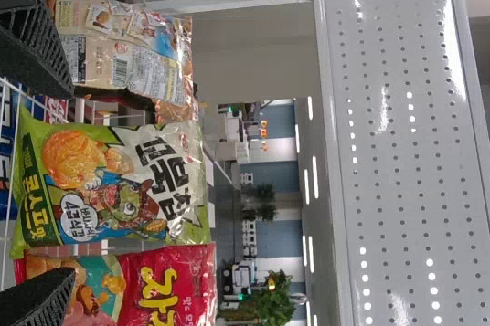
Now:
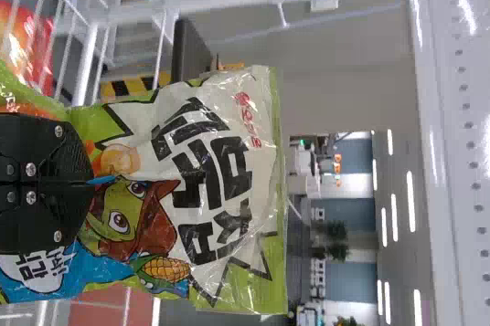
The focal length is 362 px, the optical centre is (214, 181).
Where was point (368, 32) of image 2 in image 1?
[289, 11]
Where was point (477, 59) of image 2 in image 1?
[353, 60]
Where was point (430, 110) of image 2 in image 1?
[328, 91]
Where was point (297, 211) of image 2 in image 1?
[228, 176]
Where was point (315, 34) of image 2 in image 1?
[244, 11]
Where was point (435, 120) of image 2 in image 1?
[331, 97]
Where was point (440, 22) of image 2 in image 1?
[333, 35]
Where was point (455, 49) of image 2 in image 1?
[342, 53]
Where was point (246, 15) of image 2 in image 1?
out of view
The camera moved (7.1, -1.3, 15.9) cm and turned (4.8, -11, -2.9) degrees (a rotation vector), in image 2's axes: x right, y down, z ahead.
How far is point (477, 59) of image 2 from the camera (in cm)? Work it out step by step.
Match in image 1: (353, 60)
Lens distortion: small
With the camera's turn undone = (353, 60) rotated by (-4.8, 11, 2.9) degrees = (441, 92)
Shift in x = 441 - 477 = -36 px
Pixels from centre = 441 - 214 = 227 px
Depth = (focal length × move right - pixels from centre × move ahead) / shift = (362 × 7.1 - 227 × 15.9) / (-36) = (2570.2 - 3609.3) / (-36) = -1039.1 / (-36) = 28.9 cm
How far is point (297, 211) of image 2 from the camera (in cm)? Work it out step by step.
Match in image 1: (228, 176)
Lens distortion: small
With the camera's turn undone = (228, 176) rotated by (-4.8, 11, 2.9) degrees = (299, 209)
Shift in x = 299 - 297 = 2 px, too small to triangulate
Depth by eye ≈ 788.5 cm
